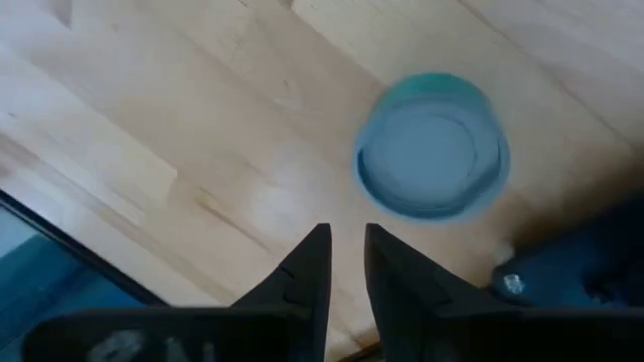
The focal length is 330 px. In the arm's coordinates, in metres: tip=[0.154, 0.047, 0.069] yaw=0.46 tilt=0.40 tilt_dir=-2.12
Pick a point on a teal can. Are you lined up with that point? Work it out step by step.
Teal can: pixel (433, 157)
Going straight down, the gripper lands at: (381, 163)
Offset right in the image ~ 0.022 m
Offset up in the image ~ 0.006 m
Image right, in the arm's axes = (cos(yaw), sin(yaw)) = (cos(0.46), sin(0.46)) = (0.896, 0.444)
Image up, in the arm's axes = (-sin(yaw), cos(yaw)) = (-0.444, 0.896)
Move = offset right * image right + offset up * image up = 0.022 * (0.896, 0.444) + 0.006 * (-0.444, 0.896) = (0.017, 0.015) m
New position = tip + move = (0.154, 0.047) + (0.017, 0.015) = (0.171, 0.062) m
Distance to move = sqrt(0.017**2 + 0.015**2) = 0.023 m
Lined up (within 0.02 m)? 0.023 >= 0.02, so no
